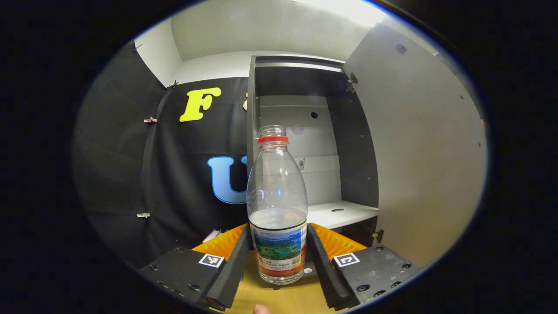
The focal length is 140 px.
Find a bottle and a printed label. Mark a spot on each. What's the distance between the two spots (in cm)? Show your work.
Bottle: at (276, 191), depth ≈ 11.2 cm
Printed label: at (280, 244), depth ≈ 9.7 cm
Gap in the image plane ≈ 5.2 cm
Depth gap = 11.2 - 9.7 = 1.5 cm
Straight-line distance = √(gap in the image plane² + depth gap²) = √(5.2² + 1.5²) = 5.4 cm
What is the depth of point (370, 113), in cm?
33.9
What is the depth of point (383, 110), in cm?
27.9
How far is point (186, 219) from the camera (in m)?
0.622
